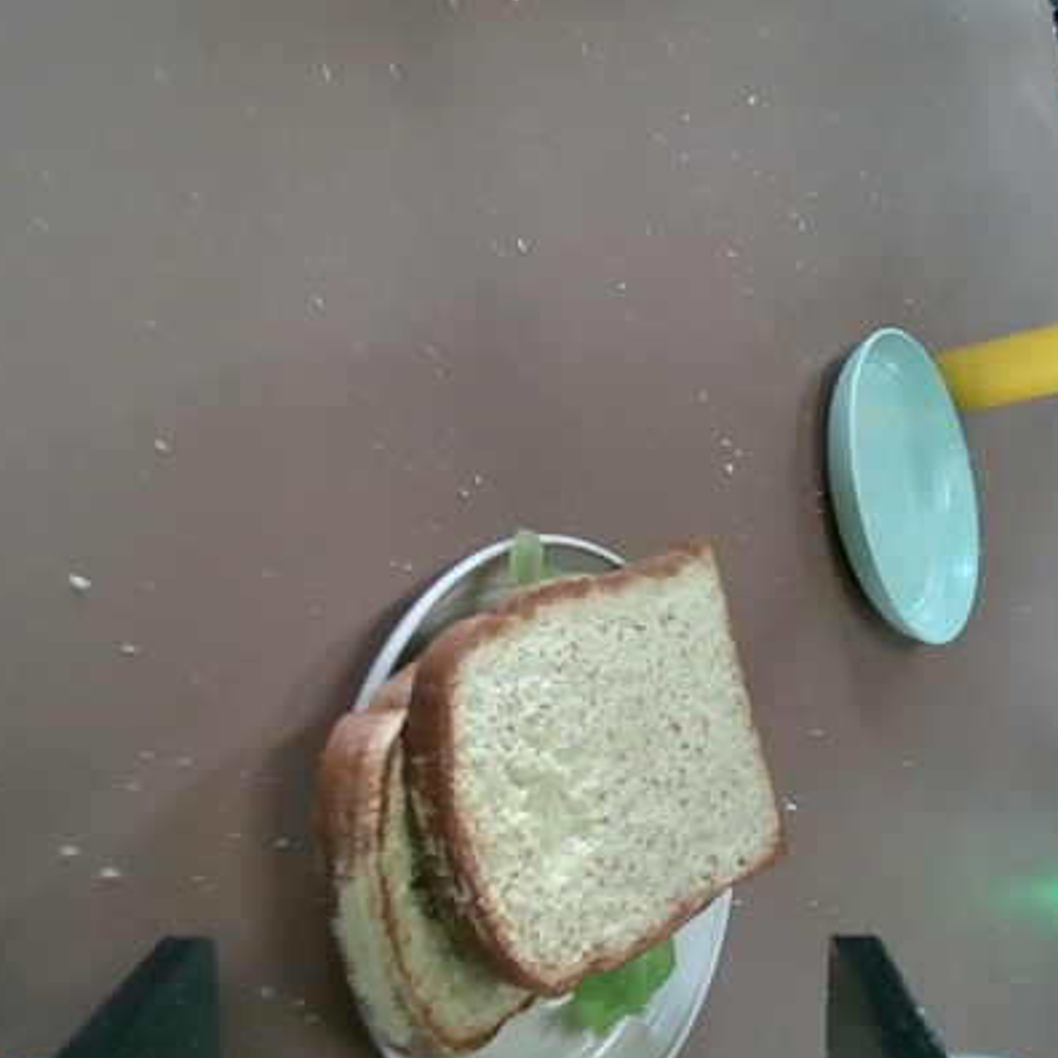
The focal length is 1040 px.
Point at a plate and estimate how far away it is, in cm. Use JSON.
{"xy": [899, 474], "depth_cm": 66.8}
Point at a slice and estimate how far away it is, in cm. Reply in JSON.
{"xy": [591, 789], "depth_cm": 29.9}
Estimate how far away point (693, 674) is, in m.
0.342
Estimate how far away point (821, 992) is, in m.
0.517
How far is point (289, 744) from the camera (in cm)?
30.0
